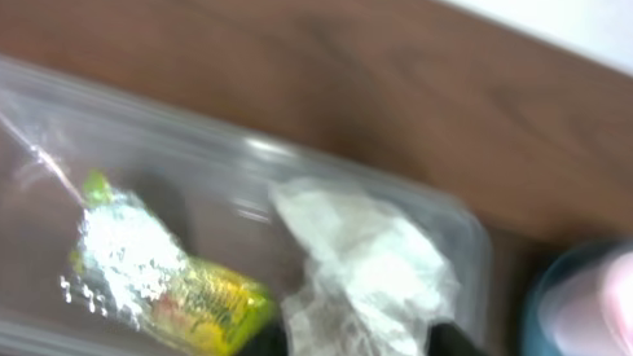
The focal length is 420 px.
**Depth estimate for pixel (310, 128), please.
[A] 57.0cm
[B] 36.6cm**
B

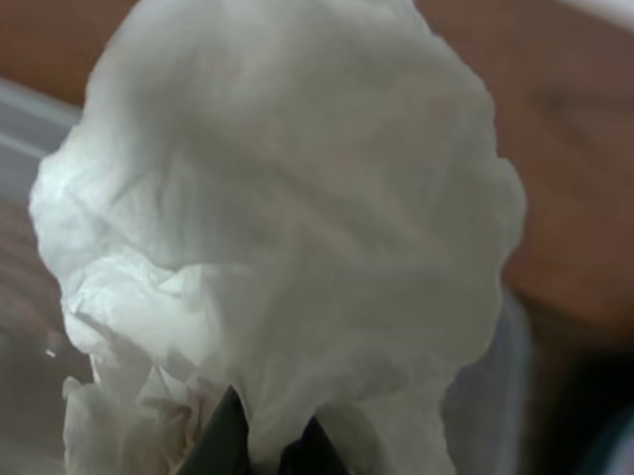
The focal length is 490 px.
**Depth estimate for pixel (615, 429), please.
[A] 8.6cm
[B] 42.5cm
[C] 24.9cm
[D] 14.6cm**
C

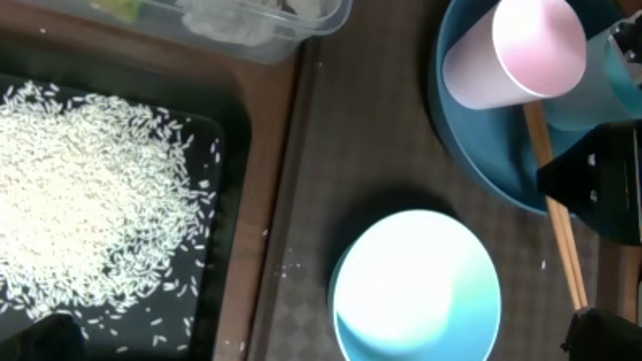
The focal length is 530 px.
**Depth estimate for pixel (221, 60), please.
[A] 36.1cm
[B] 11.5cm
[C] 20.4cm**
A

